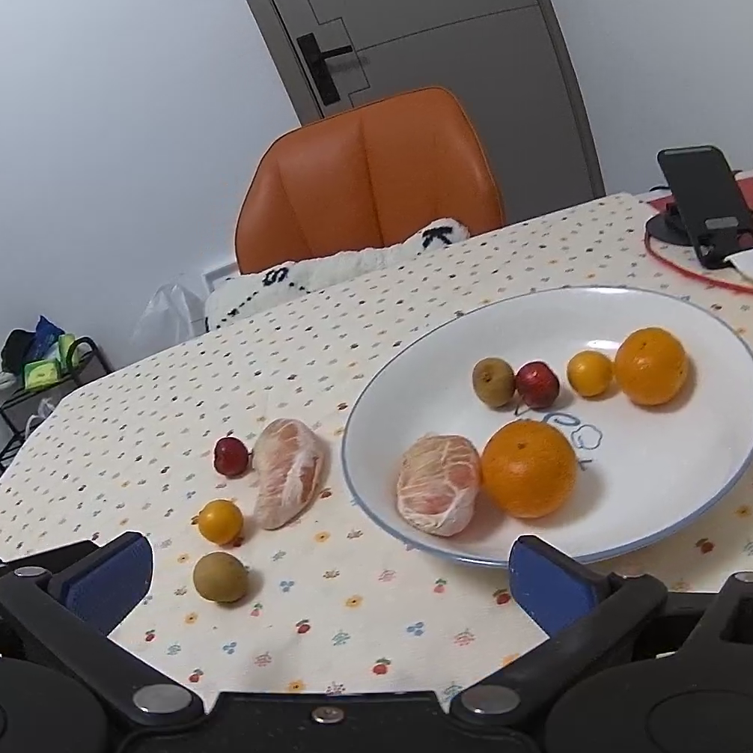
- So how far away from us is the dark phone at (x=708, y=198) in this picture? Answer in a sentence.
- Seen from the camera, the dark phone at (x=708, y=198) lies at a depth of 13.7 in.
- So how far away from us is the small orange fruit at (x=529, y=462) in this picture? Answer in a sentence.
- Seen from the camera, the small orange fruit at (x=529, y=462) lies at a depth of 8.4 in.
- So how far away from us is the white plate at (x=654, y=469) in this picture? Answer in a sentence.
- Seen from the camera, the white plate at (x=654, y=469) lies at a depth of 8.7 in.
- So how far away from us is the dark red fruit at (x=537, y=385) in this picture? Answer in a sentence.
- Seen from the camera, the dark red fruit at (x=537, y=385) lies at a depth of 10.9 in.
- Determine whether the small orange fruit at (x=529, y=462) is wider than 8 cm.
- No
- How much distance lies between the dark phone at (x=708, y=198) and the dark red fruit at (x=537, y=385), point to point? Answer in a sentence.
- The dark red fruit at (x=537, y=385) lies at a distance from the dark phone at (x=708, y=198) of about 10.1 in.
